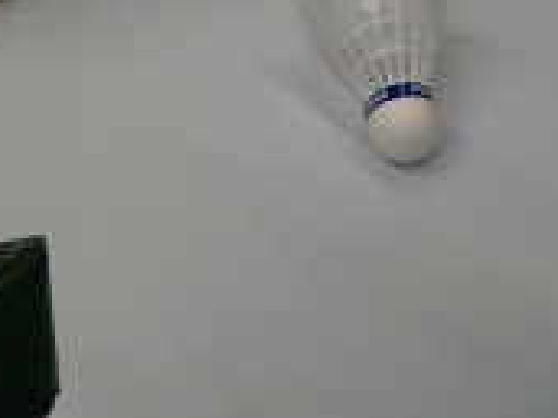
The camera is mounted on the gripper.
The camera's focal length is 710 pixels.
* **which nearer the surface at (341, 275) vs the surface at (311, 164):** The surface at (341, 275)
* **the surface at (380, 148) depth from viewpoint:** 25 centimeters
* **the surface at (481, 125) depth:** 26 centimeters
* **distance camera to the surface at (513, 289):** 21 centimeters
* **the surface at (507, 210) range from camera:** 23 centimeters
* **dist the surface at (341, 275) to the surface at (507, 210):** 6 centimeters
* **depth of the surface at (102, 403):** 21 centimeters
